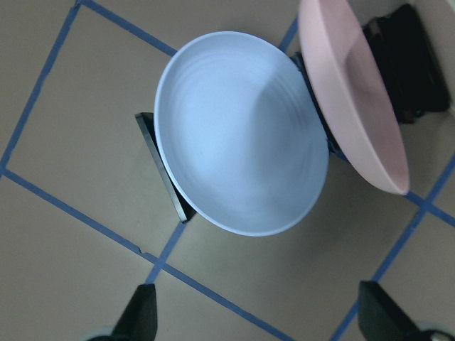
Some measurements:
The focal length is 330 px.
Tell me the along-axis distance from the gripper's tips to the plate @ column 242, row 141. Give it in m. 0.202
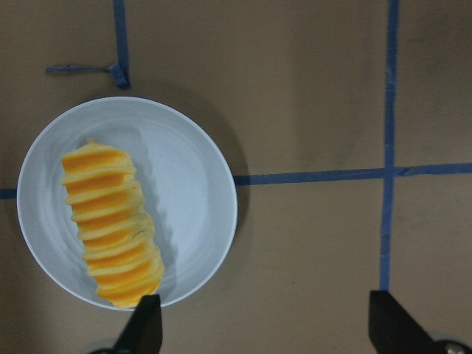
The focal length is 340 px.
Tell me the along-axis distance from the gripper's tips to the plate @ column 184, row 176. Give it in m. 0.173
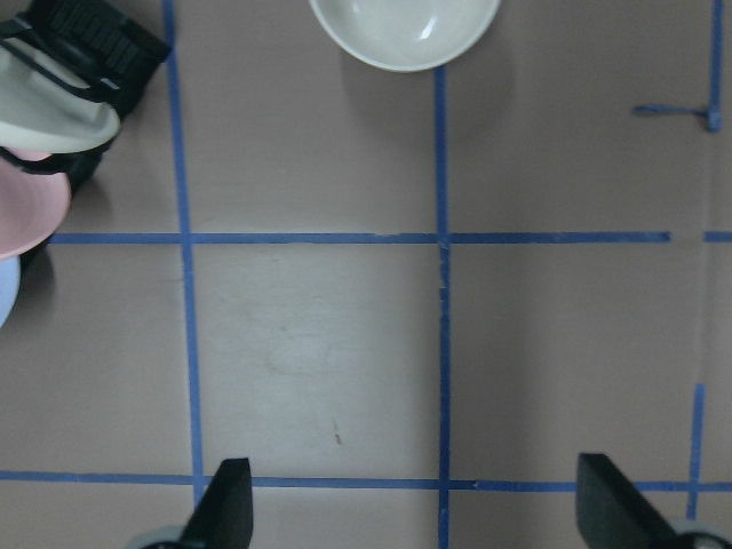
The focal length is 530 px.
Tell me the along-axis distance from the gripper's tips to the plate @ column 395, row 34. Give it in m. 0.322
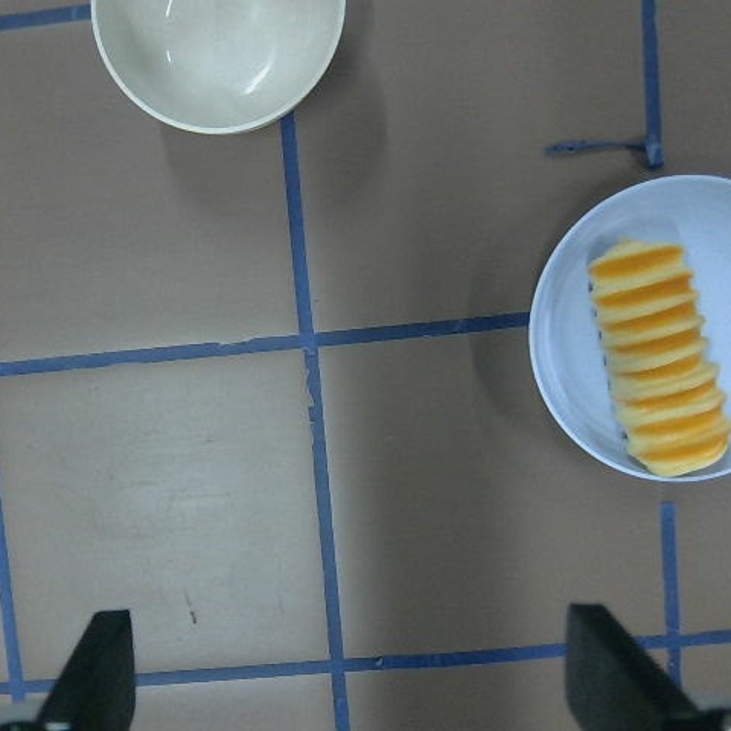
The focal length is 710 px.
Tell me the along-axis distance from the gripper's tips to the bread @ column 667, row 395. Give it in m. 0.286
